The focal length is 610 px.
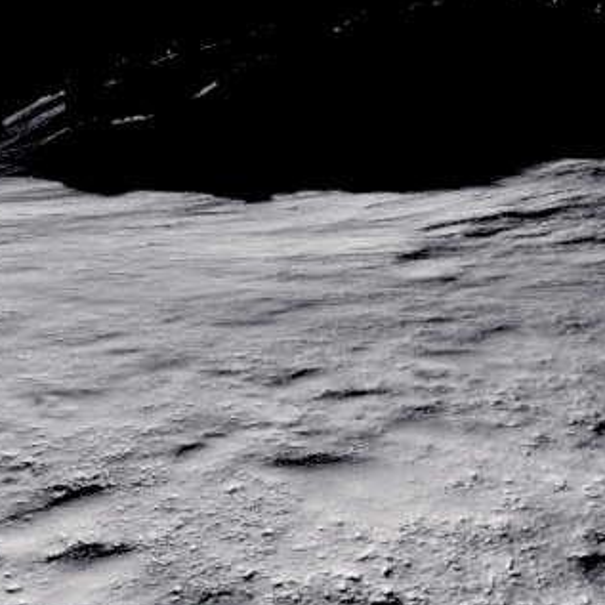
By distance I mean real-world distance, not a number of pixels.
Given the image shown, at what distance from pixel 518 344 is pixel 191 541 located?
7.03 metres

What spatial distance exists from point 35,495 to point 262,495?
216 cm

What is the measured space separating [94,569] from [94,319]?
8.41 meters

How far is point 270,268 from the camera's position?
17.3m

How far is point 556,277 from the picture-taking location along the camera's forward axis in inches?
581

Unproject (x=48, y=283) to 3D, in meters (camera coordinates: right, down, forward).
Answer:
(-6.59, -0.42, 16.02)

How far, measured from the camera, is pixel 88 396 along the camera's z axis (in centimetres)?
833

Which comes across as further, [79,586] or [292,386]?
[292,386]

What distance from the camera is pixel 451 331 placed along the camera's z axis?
10984 mm

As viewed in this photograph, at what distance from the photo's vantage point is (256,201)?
34.4 meters

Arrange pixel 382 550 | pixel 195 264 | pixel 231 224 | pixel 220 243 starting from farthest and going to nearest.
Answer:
pixel 231 224
pixel 220 243
pixel 195 264
pixel 382 550

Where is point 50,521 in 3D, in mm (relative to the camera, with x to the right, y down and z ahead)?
(-2215, 1943, 5222)

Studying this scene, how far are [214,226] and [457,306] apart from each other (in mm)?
16220

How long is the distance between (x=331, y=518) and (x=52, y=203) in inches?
1552

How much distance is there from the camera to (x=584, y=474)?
6.07 metres

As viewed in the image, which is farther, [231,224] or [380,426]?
[231,224]

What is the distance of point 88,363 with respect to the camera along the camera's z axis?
31.9ft

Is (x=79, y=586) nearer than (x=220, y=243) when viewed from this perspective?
Yes

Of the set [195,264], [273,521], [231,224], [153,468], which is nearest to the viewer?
[273,521]

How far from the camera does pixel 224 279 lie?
1593 cm

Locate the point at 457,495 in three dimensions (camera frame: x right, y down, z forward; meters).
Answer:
(1.47, 1.85, 5.66)

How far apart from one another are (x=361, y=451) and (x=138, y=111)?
6656 cm

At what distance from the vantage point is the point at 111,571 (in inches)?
178
